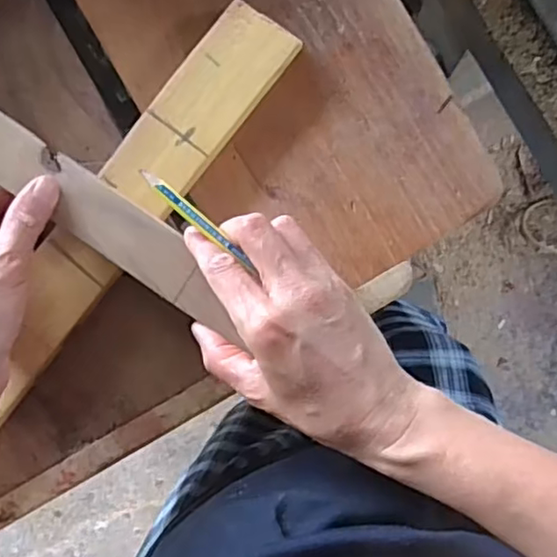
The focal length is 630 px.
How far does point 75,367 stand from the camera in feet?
1.325

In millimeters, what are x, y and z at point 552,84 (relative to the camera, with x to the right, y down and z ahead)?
(230, -163, 521)

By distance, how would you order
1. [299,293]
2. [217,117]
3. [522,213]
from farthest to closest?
[522,213] > [217,117] > [299,293]

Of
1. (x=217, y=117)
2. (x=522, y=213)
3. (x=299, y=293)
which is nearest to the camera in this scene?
(x=299, y=293)

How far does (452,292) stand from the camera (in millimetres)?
1209

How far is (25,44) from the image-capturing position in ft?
1.328

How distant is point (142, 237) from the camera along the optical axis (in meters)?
0.367

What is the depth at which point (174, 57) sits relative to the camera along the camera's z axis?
399mm

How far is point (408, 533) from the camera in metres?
0.312

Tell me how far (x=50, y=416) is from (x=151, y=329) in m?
0.086

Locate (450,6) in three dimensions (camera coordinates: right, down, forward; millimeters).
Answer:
(160, -254, 576)

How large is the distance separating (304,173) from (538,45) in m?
0.272

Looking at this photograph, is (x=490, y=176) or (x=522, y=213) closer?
(x=490, y=176)

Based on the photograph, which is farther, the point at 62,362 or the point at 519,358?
the point at 519,358

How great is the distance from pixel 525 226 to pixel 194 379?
0.953m

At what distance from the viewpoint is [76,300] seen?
38.8 centimetres

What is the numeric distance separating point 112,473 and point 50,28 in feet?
3.395

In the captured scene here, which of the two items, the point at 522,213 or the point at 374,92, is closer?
the point at 374,92

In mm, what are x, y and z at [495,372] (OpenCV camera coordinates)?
(416, 177, 1209)

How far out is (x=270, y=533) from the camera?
0.340m

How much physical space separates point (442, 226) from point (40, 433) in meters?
0.285

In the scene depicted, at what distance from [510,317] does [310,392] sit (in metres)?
0.985

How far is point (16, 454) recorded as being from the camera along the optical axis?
1.338 feet
